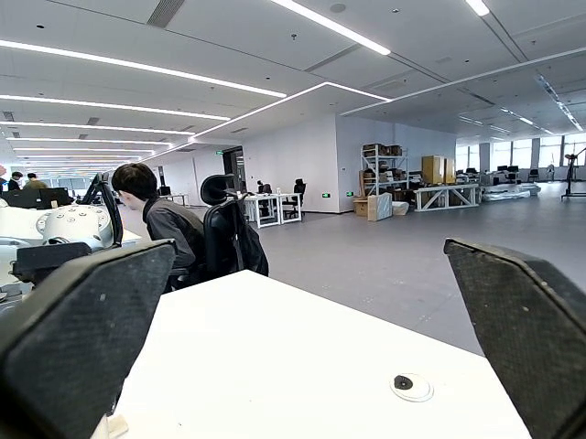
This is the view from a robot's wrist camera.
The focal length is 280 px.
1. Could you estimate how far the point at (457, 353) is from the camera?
461 millimetres
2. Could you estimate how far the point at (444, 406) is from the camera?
360 millimetres
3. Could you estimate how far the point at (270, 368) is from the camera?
459 millimetres
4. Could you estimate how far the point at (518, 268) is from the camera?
65 millimetres
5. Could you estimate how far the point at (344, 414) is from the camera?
360 millimetres
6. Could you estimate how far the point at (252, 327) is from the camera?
591 millimetres
